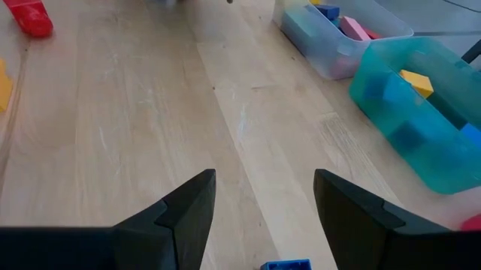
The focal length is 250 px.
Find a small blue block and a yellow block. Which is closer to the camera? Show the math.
Small blue block: at (333, 13), depth ≈ 37.0 cm
Yellow block: at (419, 82), depth ≈ 31.7 cm
Comparison: 31.7 < 37.0
Closer to the camera: yellow block
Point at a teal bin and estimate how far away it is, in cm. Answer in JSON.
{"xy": [430, 127], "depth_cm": 23.9}
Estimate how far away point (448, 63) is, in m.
0.314
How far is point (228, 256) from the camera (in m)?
0.183
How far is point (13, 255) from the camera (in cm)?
3.7
